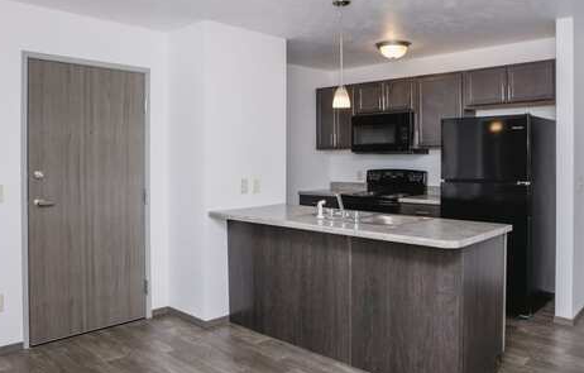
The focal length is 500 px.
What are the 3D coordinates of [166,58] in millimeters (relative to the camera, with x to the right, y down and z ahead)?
(-1053, -1072, 4171)

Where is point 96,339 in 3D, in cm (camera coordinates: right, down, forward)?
(-141, 110, 365)

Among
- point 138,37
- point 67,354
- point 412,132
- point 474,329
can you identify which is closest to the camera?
point 474,329

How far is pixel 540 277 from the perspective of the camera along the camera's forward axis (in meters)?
4.00

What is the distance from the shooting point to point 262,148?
4.22 m

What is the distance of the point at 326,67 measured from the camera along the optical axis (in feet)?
19.2

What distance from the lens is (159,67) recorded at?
13.6 feet

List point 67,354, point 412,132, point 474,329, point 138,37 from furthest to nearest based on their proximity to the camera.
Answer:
1. point 412,132
2. point 138,37
3. point 67,354
4. point 474,329

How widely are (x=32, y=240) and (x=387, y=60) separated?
3853 mm

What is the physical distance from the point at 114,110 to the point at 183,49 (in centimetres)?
73

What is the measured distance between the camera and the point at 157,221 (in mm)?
4186

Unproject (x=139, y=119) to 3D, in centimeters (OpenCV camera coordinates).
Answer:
(-123, -54, 404)

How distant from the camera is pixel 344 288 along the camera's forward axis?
3092mm

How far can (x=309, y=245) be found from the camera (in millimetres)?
3308

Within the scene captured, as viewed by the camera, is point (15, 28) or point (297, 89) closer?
point (15, 28)

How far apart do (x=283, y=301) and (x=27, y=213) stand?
1.87 metres

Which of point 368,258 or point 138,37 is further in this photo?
point 138,37

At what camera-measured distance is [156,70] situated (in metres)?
4.14

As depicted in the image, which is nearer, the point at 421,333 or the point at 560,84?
the point at 421,333

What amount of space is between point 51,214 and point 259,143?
166 centimetres

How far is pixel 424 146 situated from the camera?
4952 mm

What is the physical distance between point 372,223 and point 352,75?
312 cm

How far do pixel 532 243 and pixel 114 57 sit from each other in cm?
354
